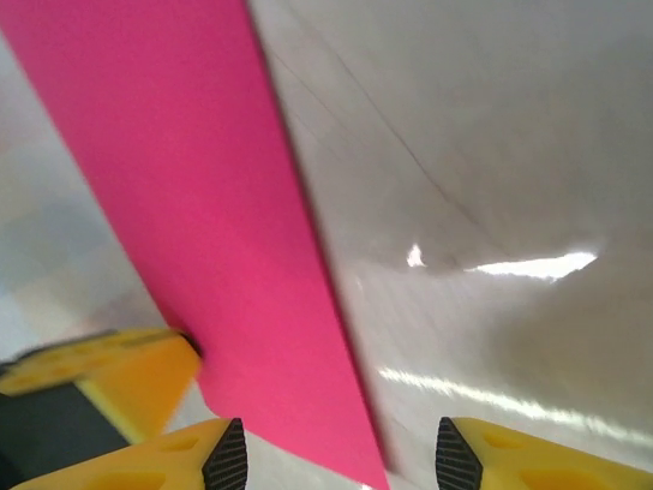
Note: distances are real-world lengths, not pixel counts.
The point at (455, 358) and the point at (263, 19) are 7.9 cm apart.
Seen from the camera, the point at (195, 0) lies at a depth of 9.8 cm.
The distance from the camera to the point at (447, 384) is 10.7 cm.
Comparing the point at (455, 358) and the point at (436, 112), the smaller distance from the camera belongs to the point at (436, 112).
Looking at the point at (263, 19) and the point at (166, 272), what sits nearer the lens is the point at (263, 19).
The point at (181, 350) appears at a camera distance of 17.1 cm.
